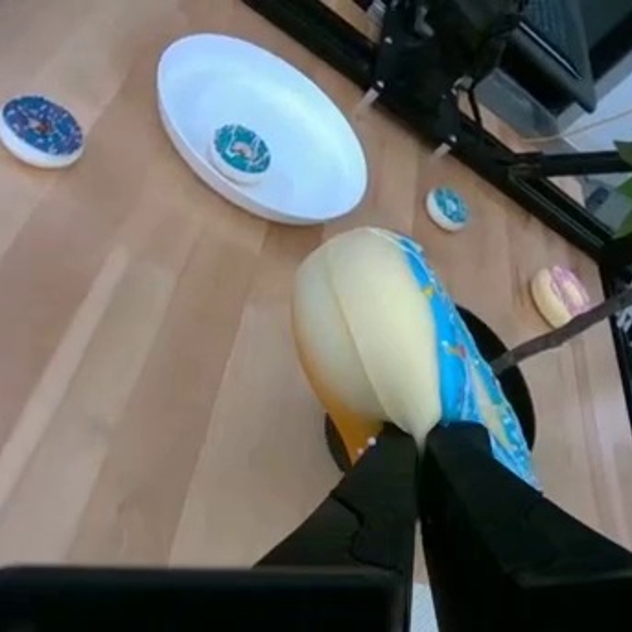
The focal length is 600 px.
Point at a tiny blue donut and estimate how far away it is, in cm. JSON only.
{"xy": [240, 155], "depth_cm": 46.6}
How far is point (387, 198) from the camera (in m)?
0.60
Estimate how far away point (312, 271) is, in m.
0.12
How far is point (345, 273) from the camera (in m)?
0.12
